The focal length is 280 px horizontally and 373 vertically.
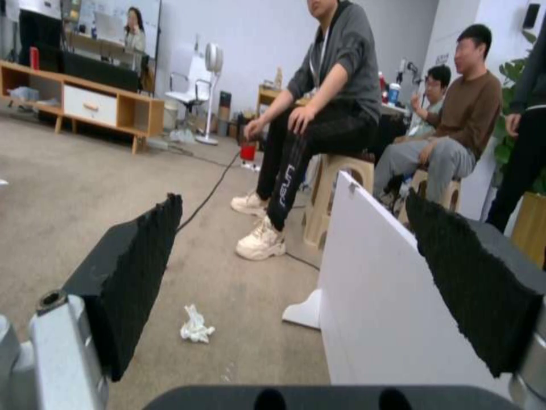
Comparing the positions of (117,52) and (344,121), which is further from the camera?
(117,52)

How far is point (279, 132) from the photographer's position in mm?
1726

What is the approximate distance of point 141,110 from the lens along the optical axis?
99.64 inches

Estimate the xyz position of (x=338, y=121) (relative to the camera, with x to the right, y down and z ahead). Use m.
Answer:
(0.333, -0.329, 1.432)

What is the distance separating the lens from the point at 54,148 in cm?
204.4

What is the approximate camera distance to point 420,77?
16.528 feet

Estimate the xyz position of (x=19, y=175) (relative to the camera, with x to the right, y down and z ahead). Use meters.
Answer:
(-1.382, -0.125, 1.493)

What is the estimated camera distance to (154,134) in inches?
100.24

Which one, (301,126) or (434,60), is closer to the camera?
(301,126)

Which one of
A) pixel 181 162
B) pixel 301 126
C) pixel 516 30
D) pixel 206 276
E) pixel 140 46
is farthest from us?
pixel 140 46

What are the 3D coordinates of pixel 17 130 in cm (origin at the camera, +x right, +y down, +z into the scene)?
(-206.8, -45.7, 221.6)

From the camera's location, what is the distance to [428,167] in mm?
2130

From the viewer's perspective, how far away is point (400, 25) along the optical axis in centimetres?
499.4

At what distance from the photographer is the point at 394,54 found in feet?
16.719

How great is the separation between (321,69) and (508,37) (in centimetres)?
340.5

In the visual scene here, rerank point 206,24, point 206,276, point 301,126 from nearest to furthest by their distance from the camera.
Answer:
1. point 206,276
2. point 301,126
3. point 206,24

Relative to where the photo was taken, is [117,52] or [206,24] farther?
[206,24]

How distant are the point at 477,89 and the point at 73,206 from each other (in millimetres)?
2705

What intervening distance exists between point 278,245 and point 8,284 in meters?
0.998

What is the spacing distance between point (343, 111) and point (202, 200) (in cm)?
99.5

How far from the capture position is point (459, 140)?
2.074 m

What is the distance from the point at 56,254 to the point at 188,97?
3.333 m

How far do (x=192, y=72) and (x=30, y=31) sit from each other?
1999 millimetres
